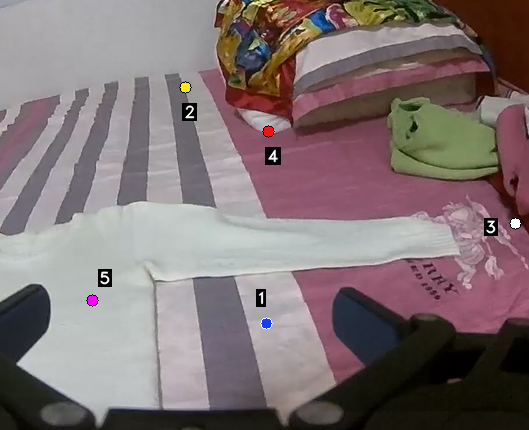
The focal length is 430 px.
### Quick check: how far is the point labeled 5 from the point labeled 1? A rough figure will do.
20 centimetres

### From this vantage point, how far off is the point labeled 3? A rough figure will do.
54 centimetres

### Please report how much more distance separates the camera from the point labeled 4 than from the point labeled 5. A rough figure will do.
40 centimetres

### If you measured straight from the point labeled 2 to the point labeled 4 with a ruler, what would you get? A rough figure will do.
48 centimetres

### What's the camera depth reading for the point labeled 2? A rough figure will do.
123 centimetres

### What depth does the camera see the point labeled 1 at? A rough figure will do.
43 centimetres

